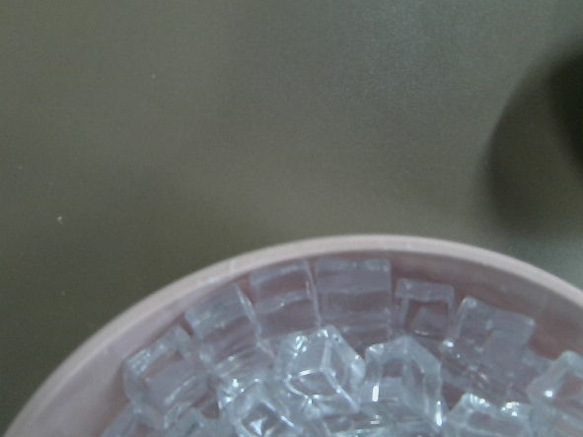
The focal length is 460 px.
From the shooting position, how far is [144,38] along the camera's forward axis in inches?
7.55

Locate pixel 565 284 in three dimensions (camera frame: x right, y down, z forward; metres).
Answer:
(0.126, 0.030, 0.209)

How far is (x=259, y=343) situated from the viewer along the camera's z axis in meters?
0.168

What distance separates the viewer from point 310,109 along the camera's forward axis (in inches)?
7.82

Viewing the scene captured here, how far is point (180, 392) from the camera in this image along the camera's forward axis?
0.162 m

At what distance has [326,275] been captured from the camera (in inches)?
7.18

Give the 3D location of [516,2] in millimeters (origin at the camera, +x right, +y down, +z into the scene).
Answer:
(100, -96, 201)

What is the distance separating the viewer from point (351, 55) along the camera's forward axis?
198 mm

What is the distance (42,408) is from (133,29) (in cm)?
15.9

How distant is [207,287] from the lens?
0.182 metres

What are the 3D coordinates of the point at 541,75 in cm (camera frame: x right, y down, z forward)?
(11.2, -6.4, 20.4)

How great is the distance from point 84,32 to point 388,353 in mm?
176

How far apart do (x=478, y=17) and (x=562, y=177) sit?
82 mm

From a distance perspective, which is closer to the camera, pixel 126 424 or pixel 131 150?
pixel 126 424

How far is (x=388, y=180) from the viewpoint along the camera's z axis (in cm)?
20.3

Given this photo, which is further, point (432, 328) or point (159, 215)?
point (159, 215)

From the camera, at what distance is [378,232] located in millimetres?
205

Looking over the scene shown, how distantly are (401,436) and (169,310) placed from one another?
0.096 meters

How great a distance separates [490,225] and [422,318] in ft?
0.214

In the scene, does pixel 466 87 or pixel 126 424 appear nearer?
pixel 126 424

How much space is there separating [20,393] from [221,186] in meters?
0.127
